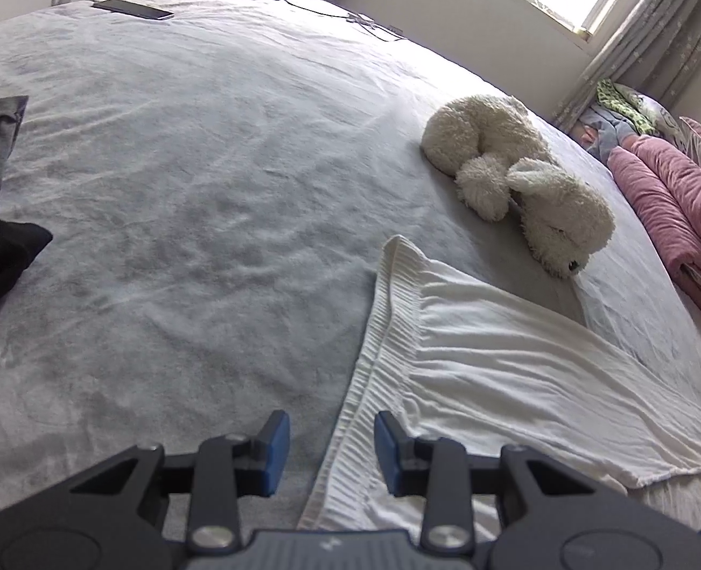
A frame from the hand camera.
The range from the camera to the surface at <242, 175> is 313 mm.
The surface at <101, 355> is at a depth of 174 mm.
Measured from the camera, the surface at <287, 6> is 949 mm away.
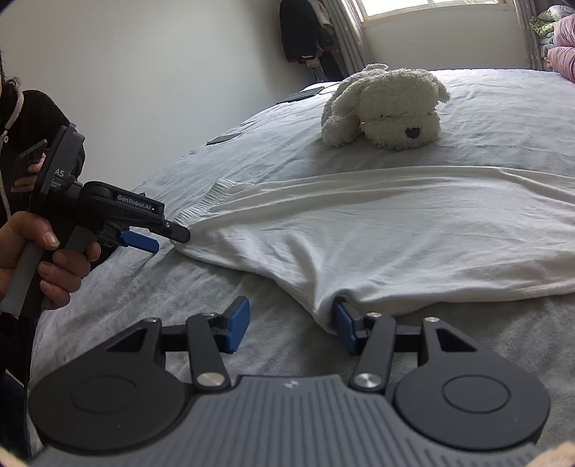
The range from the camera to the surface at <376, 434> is 39 mm.
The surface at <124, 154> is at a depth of 1355 mm.
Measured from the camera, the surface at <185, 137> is 1627 mm away.
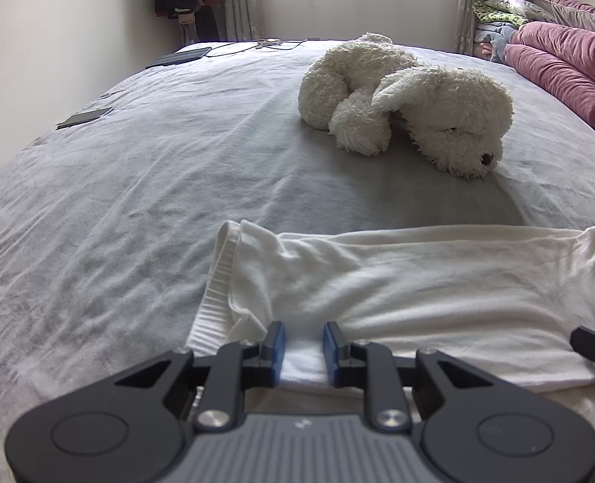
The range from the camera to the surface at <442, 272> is 181 mm.
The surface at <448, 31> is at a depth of 1600 mm.
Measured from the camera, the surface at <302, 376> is 137 mm away.
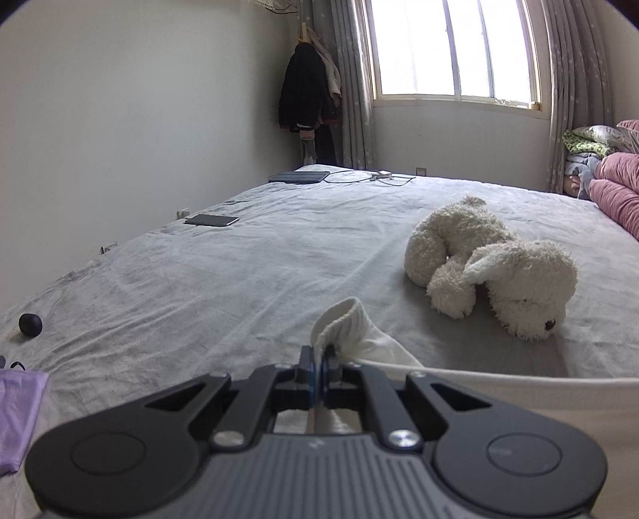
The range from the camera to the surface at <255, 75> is 1770 mm.
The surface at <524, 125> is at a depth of 1586 mm.
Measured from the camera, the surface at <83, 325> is 392 mm away.
